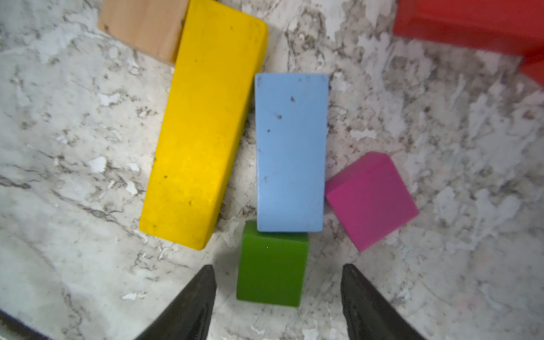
The width of the green cube @ <274, 253> is twenty-nine millimetres.
